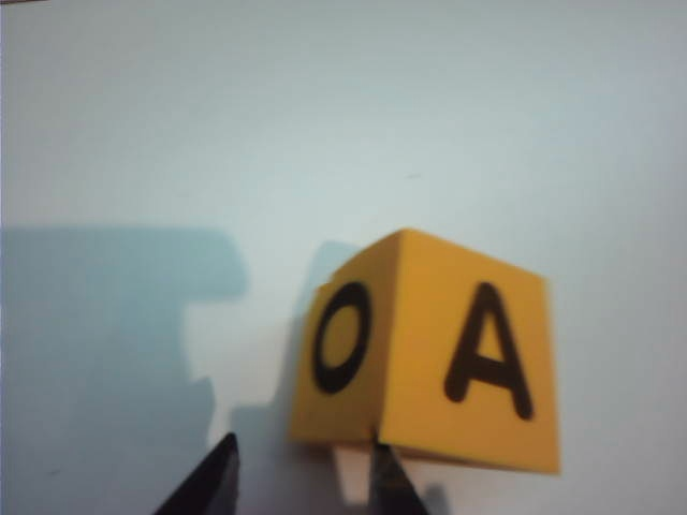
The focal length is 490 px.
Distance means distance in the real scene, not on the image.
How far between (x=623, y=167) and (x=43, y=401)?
0.729 feet

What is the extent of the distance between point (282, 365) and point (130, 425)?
4.8cm

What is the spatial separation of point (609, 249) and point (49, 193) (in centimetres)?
20.0

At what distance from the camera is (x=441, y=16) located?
0.664ft

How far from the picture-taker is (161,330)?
15.5cm

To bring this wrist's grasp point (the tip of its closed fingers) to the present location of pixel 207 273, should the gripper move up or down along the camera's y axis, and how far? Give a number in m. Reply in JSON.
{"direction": "up", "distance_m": 0.033}

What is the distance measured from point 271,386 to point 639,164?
169mm

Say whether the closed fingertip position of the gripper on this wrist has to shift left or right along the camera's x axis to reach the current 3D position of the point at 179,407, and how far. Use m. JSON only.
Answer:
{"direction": "left", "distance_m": 0.044}

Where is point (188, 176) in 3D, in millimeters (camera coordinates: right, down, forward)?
(-57, -29, 169)

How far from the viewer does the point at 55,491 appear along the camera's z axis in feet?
0.459

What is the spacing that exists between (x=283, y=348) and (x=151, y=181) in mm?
72

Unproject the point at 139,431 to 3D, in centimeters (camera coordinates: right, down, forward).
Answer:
(-6.4, 5.2, 14.7)

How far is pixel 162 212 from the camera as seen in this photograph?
165 mm

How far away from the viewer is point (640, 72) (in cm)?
21.1

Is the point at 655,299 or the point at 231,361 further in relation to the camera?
the point at 655,299

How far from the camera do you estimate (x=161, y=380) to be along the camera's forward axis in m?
0.152

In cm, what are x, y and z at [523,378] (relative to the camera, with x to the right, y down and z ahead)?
(4.1, 2.8, 11.6)

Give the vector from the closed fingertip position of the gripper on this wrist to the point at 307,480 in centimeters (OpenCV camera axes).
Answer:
(-0.5, 3.1, 5.6)

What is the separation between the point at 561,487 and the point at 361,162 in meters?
0.131

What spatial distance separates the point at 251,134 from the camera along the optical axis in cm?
17.7

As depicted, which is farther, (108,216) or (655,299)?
(655,299)

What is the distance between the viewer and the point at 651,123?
0.205 meters

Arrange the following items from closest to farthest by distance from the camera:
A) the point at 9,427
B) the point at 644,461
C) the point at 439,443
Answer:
the point at 439,443 → the point at 9,427 → the point at 644,461

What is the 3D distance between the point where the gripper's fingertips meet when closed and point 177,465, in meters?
0.072

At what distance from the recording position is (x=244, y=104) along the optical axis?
0.179 meters

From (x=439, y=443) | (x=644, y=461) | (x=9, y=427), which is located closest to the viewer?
(x=439, y=443)
